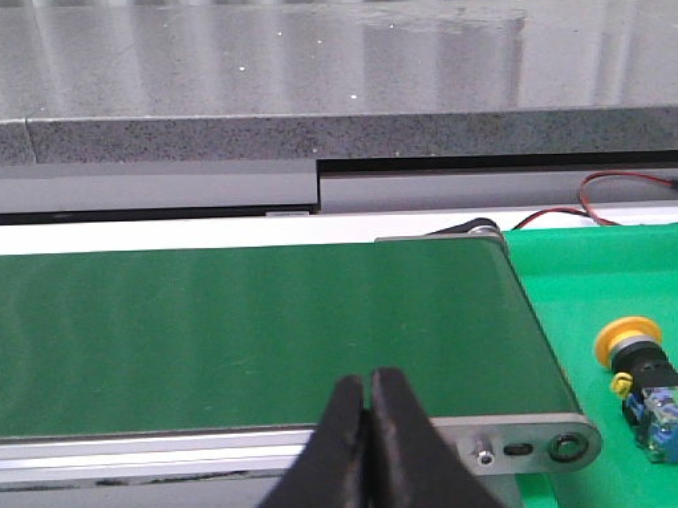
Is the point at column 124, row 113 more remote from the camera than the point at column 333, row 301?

yes

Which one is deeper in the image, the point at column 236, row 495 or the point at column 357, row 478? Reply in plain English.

Probably the point at column 236, row 495.

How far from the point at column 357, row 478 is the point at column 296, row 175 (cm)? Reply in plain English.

Estimated: 49.6 centimetres.

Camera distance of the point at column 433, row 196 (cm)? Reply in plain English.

The depth is 57.7 centimetres.

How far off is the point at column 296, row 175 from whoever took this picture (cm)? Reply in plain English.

That's 56.7 centimetres.

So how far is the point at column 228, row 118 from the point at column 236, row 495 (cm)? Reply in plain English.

roughly 32.5 centimetres

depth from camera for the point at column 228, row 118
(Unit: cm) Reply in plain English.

52.3 centimetres or so.

